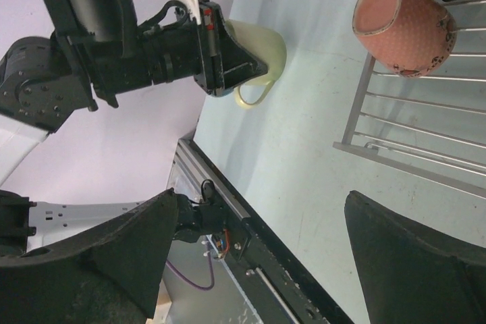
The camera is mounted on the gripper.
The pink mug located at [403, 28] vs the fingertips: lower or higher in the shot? higher
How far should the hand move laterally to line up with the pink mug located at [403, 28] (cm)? right by 11.4
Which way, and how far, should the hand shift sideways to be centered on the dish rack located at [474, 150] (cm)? right by 21.6
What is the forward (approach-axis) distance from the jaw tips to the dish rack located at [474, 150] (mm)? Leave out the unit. 112
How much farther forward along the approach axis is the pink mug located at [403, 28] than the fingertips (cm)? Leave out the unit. 14.7
